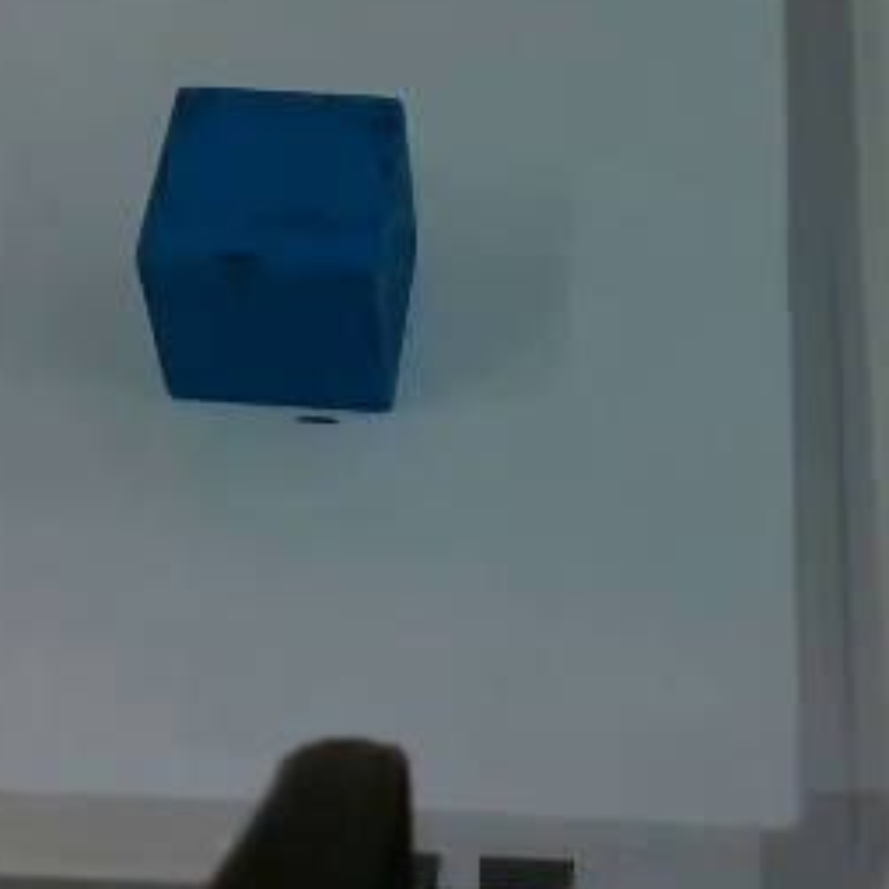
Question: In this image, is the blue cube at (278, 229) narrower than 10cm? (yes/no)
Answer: Yes.

